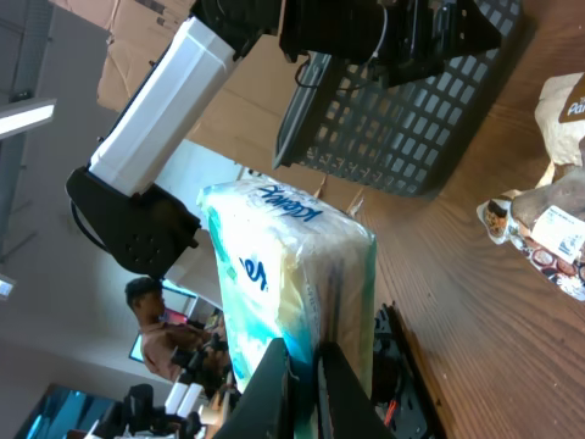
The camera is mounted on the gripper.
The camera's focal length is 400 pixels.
When you look at this photo, can you tell me which of the two, pixel (89, 54) or pixel (265, 27), is positioned farther away from the camera that took it?
=> That's pixel (89, 54).
Estimate the true distance between pixel (475, 332) and pixel (85, 83).
=> I get 154.8 inches.
How far away does pixel (161, 127) sit from the point where this was shot?
=> 15.8 inches or so.
How far is pixel (7, 143) away from pixel (89, 54)?
=> Looks like 42.0 inches.
Who's closer to the camera, pixel (85, 83) or pixel (475, 332)?
=> The closer one is pixel (475, 332).
What is the distance between pixel (265, 27) and pixel (157, 27), measured point to point?
=> About 23.0 inches.
Guess how far pixel (7, 143) is from the lens.
=> 141.1 inches from the camera.
